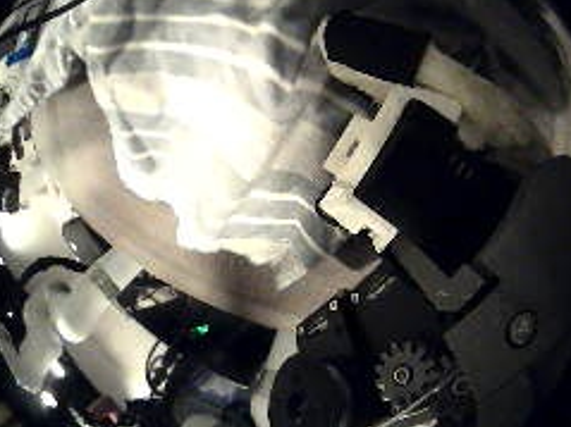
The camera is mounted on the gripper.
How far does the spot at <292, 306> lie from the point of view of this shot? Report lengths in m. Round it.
Approximately 0.15 meters.
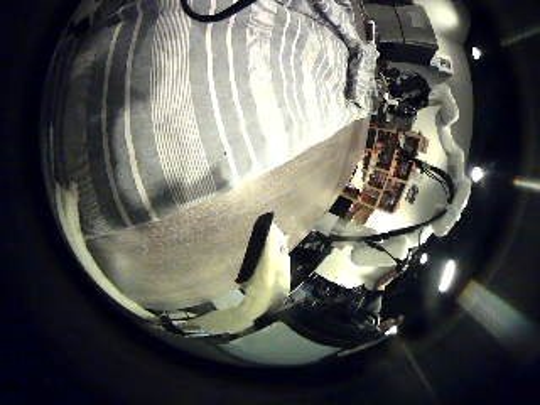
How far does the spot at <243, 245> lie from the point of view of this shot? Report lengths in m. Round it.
Approximately 0.13 meters.
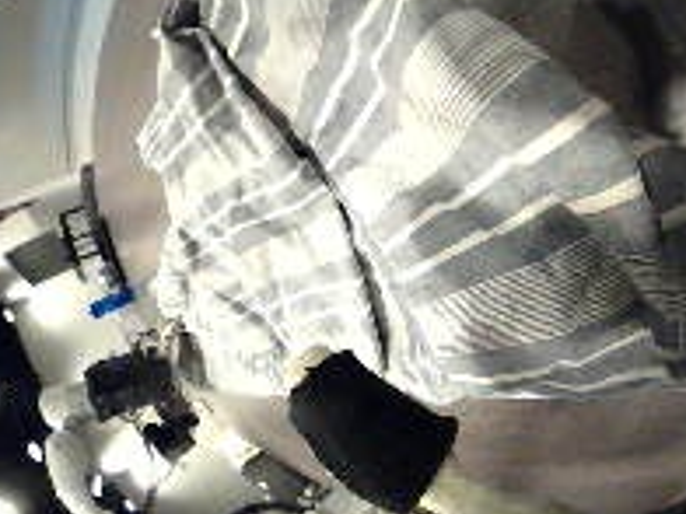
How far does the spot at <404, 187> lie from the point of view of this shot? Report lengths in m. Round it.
Approximately 0.08 meters.
